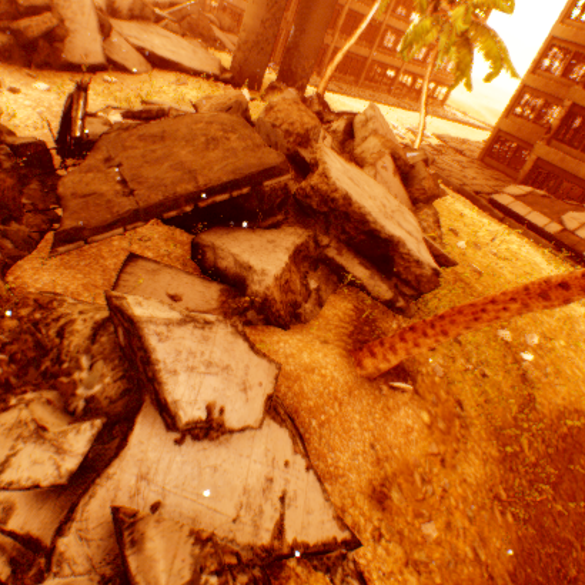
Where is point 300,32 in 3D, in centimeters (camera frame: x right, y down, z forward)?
(37, -1271, 2109)

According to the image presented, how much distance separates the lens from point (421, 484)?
6913 mm

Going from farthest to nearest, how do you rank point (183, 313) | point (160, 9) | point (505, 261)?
1. point (160, 9)
2. point (505, 261)
3. point (183, 313)

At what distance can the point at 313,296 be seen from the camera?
7.83m

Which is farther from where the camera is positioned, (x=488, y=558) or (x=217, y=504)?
(x=488, y=558)

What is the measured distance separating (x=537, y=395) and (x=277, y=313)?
20.7ft

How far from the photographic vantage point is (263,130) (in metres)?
10.0

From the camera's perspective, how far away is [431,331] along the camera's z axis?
633 centimetres

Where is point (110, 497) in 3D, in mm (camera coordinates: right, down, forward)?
(-1528, 1689, 3980)

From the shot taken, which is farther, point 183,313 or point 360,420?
point 360,420

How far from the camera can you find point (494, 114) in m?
76.9

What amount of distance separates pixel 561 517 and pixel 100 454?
938cm

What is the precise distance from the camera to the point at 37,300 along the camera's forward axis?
5.49 metres

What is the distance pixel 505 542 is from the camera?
7.93 metres

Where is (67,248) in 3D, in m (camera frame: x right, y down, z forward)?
(-3.13, -0.63, 6.27)

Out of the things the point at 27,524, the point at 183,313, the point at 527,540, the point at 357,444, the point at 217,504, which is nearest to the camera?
the point at 27,524

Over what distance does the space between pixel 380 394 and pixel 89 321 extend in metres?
4.31

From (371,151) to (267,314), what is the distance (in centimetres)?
804

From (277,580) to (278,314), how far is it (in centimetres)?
337

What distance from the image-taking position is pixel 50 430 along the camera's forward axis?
4.06 m

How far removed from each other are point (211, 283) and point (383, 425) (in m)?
3.34

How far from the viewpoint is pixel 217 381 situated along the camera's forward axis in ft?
15.3

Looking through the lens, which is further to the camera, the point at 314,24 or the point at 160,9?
the point at 160,9
